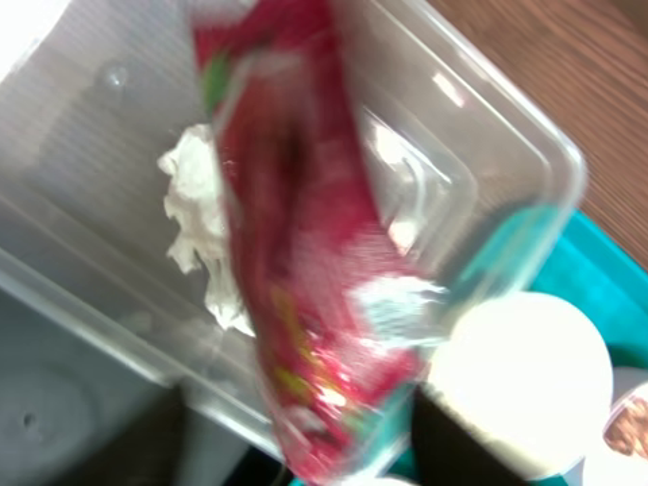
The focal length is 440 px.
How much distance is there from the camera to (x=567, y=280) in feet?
1.044

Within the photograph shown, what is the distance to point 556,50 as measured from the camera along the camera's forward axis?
11.98 inches

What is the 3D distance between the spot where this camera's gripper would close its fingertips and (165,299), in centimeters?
18.7

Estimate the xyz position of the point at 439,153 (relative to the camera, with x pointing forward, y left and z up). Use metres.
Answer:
(0.284, -0.073, 0.057)

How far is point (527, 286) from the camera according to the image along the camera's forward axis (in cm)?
31.3

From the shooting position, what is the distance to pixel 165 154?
25.4cm

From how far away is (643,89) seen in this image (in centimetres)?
32.1

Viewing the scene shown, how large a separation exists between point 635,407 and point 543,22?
0.888 ft

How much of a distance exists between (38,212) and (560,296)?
34.6cm

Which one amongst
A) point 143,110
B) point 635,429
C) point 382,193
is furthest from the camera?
point 635,429

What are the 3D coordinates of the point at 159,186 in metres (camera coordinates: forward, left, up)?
(0.256, 0.098, 0.033)

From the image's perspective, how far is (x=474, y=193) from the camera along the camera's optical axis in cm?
29.5

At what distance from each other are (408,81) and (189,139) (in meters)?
0.133

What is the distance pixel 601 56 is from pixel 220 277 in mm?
298

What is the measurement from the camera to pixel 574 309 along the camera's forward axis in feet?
0.869

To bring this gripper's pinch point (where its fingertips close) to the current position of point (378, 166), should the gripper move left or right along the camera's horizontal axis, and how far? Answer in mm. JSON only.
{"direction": "right", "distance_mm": 40}

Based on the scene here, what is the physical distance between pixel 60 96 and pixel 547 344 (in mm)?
332

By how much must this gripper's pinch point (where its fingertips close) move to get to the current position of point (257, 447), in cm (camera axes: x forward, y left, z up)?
(18.8, 3.7, -9.9)

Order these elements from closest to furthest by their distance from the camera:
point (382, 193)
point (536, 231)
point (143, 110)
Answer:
1. point (536, 231)
2. point (143, 110)
3. point (382, 193)

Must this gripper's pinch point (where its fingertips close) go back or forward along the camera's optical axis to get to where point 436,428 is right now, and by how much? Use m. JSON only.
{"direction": "back", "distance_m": 0.024}

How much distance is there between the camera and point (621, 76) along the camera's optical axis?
31.7cm

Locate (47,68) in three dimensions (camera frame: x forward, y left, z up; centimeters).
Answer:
(23.9, 15.7, 9.9)

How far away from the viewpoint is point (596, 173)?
1.048 ft

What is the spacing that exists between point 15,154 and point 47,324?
0.334ft

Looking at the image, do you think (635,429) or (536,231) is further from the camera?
(635,429)

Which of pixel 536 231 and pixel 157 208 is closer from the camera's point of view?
pixel 536 231
